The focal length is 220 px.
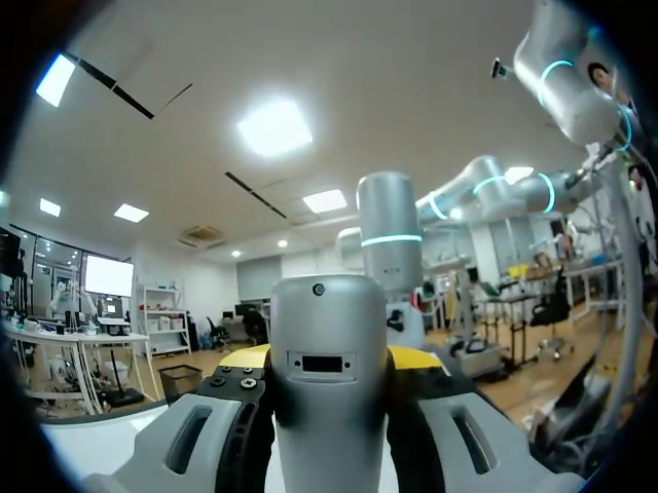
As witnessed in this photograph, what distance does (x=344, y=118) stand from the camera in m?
1.89

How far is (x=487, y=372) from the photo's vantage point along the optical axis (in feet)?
4.63

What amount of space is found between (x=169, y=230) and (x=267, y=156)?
290.4 centimetres

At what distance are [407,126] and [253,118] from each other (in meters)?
1.60

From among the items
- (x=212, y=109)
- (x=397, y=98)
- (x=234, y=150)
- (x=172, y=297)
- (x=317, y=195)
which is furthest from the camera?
(x=172, y=297)

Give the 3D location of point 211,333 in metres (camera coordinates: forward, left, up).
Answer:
(4.595, 3.083, -1.993)

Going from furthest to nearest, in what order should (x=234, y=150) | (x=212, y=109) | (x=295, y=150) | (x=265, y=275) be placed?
1. (x=265, y=275)
2. (x=295, y=150)
3. (x=234, y=150)
4. (x=212, y=109)

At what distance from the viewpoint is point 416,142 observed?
7.438ft

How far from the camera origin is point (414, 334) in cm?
29.8

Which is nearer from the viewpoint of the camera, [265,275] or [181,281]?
[181,281]

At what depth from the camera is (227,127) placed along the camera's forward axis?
5.609 feet

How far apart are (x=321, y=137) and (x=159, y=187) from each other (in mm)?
2326

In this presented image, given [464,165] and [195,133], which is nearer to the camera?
[195,133]

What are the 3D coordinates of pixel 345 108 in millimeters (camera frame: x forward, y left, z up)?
(1751, -114, 1399)

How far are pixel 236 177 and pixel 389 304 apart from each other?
9.198ft

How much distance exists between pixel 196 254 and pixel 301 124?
465.6 cm

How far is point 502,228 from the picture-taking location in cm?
392.0

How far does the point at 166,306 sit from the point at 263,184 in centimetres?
365.6

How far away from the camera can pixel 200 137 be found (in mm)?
1709

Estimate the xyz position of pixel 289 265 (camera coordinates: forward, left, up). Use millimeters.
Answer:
(5486, 1140, -293)

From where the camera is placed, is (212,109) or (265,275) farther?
(265,275)

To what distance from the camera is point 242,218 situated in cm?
367.9

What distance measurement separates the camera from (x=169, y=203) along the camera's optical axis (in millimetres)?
2650
